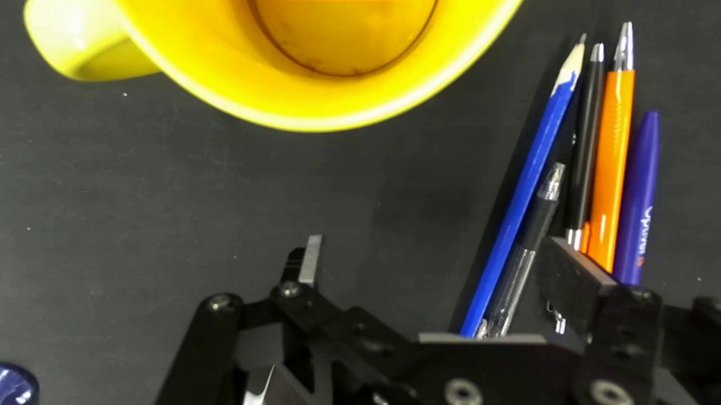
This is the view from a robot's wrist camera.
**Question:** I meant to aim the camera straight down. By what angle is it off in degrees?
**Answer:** 21

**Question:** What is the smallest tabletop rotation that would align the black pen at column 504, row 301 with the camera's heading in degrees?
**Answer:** 8

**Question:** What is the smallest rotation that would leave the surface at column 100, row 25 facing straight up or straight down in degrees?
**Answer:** 12

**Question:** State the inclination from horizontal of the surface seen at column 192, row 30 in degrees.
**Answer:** 88

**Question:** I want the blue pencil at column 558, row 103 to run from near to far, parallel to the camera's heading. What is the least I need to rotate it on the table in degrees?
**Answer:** 7

